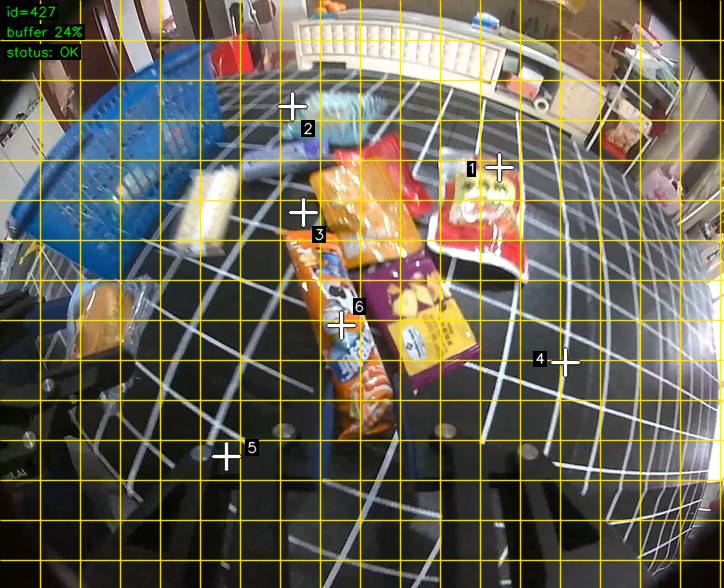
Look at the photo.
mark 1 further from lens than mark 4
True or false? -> true
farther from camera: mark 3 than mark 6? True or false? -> true
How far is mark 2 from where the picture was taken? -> ~27.6 centimetres
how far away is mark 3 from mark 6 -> ~12.6 centimetres
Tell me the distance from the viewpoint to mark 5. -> ~6.8 centimetres
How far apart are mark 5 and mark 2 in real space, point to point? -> ~37.0 centimetres
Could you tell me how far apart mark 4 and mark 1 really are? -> ~18.1 centimetres
